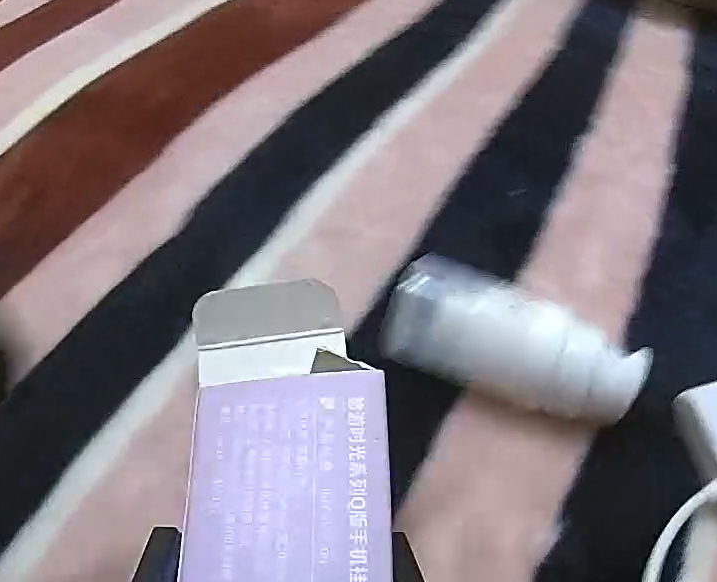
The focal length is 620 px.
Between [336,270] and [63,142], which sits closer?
[336,270]

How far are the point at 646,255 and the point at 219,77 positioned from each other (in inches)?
7.30

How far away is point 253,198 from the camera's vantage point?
0.197 metres

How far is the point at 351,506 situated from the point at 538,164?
15.1 cm

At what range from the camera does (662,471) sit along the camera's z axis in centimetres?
13.2

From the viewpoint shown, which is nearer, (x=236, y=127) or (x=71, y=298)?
(x=71, y=298)

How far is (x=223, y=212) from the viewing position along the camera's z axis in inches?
7.57

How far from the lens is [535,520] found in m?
0.126

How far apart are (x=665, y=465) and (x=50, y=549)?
0.487 feet

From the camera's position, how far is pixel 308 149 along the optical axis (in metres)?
0.215

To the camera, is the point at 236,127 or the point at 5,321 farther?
the point at 236,127

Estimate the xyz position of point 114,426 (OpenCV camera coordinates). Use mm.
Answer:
(-60, 33, 141)

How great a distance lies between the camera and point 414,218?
189 mm

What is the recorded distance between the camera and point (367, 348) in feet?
0.517

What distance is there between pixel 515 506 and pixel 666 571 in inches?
1.55

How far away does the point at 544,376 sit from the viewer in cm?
13.7

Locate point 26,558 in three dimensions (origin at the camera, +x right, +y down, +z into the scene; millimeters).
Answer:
(-76, 60, 117)
